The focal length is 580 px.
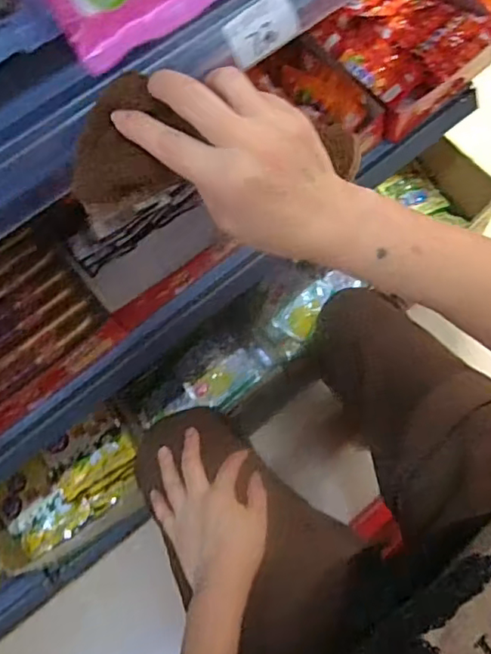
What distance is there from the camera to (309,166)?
0.314 metres

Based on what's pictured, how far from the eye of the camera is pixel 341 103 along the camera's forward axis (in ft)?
2.163

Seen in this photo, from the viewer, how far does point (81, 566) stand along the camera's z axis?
1.015 m

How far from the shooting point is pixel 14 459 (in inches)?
26.47

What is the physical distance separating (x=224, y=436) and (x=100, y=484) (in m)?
0.244

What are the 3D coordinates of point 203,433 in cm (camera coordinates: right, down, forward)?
(-4.7, 12.2, 72.4)

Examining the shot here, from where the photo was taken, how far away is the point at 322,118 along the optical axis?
66.1 centimetres

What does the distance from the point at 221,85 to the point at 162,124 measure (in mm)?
40

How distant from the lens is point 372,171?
2.347 feet

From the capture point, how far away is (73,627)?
3.659 ft

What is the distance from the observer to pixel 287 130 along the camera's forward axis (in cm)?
30.7

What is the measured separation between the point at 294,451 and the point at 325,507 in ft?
0.416

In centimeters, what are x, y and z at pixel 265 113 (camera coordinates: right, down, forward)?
(1.2, -12.0, 30.7)

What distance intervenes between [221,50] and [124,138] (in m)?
0.098

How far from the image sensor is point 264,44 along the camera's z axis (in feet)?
1.210

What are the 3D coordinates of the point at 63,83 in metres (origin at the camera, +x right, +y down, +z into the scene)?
(-0.111, -0.152, 0.348)

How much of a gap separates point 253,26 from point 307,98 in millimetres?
334

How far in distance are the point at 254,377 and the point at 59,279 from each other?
0.403 m
